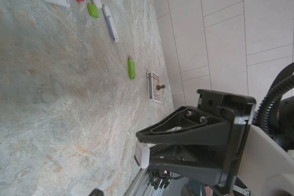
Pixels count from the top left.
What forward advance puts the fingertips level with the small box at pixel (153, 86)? Still 367mm.
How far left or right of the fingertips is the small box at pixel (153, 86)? My estimate is 30mm right.
